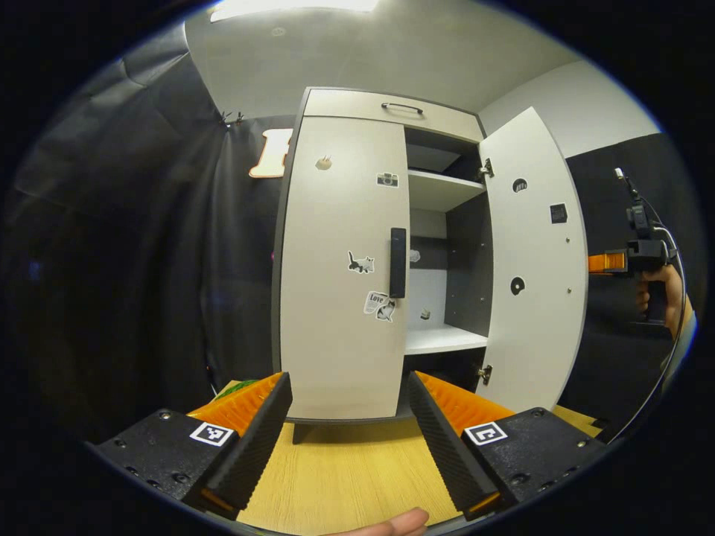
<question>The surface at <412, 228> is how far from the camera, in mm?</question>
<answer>769 mm</answer>
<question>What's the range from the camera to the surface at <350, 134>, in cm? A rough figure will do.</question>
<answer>46 cm</answer>
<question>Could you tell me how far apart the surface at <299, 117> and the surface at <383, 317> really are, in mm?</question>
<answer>550 mm</answer>
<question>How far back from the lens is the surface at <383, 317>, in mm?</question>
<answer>457 mm</answer>
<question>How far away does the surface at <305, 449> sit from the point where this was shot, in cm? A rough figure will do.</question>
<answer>44 cm</answer>
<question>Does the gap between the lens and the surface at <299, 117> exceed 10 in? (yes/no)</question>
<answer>yes</answer>
